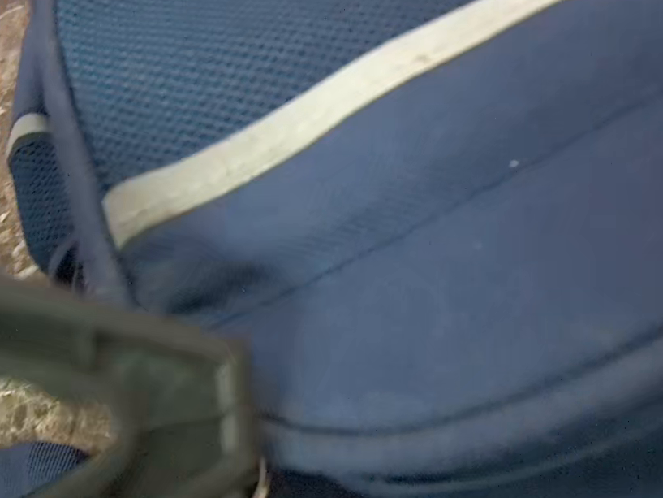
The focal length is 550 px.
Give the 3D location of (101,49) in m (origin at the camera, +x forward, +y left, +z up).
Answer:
(0.113, 0.047, 0.038)

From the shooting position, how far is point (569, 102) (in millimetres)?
81

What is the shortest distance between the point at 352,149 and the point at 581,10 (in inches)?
1.65

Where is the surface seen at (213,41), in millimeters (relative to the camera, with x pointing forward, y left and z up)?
(107, 23, 37)

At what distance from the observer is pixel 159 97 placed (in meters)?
0.106

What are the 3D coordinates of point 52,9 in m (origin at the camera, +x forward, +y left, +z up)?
(0.122, 0.061, 0.049)

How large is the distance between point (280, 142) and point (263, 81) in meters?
0.014

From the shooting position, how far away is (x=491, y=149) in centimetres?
8.2

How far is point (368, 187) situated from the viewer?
0.283 feet

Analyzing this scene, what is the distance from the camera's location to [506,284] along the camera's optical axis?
0.239ft

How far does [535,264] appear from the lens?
0.073 metres

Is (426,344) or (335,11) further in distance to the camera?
(335,11)

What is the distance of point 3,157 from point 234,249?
30.9 centimetres

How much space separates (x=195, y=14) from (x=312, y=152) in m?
0.043

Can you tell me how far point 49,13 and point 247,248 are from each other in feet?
0.243

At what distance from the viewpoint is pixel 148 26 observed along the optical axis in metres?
0.113

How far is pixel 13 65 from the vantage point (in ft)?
1.227

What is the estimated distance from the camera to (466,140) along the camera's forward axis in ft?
0.275

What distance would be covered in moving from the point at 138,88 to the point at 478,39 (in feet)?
0.211
